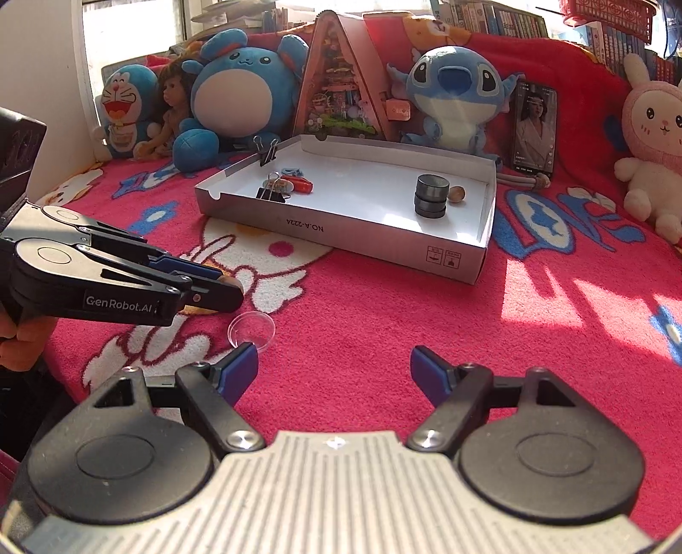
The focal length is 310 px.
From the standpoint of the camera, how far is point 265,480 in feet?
0.146

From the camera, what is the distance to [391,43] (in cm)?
44.9

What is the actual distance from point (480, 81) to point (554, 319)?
332 millimetres

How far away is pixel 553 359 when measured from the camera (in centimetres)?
16.7

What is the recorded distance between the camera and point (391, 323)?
8.21 inches

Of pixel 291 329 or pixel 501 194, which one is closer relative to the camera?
pixel 291 329

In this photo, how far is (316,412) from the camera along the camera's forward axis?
159 millimetres

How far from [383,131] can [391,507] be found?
0.482 meters

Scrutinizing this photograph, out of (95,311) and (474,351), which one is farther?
(474,351)

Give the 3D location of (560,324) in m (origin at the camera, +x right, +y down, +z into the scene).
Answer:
(0.163, 0.039, 0.188)

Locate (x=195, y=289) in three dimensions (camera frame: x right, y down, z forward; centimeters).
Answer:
(-8.2, 1.1, 17.3)

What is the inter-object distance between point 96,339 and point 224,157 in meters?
0.402

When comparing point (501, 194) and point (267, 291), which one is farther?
point (501, 194)

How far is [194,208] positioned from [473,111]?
394 millimetres

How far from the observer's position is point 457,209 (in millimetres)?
323

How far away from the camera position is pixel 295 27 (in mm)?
505

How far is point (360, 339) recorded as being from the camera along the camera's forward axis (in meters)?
0.199
